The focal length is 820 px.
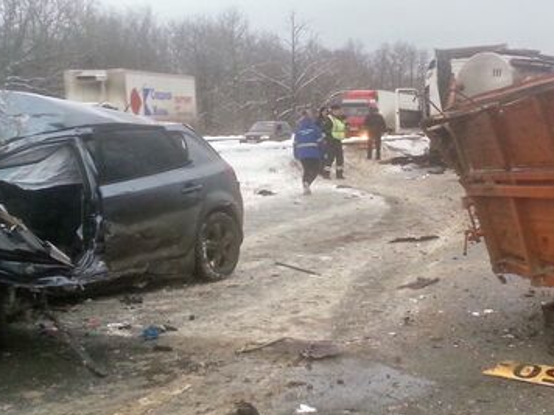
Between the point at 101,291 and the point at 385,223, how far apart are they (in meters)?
6.38

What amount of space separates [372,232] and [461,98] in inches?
255

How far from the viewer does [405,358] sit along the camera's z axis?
5.76m

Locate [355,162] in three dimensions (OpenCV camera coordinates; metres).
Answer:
(2.47, -1.42, 25.59)

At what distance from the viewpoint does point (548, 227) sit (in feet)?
17.1

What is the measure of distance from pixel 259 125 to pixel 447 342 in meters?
43.6

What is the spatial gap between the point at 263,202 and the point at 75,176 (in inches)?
359

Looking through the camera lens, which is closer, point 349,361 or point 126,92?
point 349,361

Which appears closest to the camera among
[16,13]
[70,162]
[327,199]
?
[70,162]

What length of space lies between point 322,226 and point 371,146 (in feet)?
45.7

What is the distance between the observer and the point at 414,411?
185 inches

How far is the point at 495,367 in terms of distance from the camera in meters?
5.39

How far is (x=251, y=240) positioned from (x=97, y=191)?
16.2ft

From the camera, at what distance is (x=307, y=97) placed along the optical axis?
229ft

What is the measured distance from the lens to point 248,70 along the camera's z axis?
7711 centimetres

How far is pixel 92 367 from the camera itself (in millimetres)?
5782

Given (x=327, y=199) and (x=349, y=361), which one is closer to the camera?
(x=349, y=361)

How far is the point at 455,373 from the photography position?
5340 mm

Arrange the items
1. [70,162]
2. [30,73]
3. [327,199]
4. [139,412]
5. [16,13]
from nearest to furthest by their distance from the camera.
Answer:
[139,412] < [70,162] < [327,199] < [30,73] < [16,13]

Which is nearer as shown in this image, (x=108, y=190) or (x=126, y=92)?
(x=108, y=190)

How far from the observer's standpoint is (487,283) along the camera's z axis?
7832 millimetres

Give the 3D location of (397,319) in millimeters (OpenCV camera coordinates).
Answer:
(1025, 953, 6909)

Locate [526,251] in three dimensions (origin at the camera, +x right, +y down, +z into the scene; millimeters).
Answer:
(1719, 301, 5529)
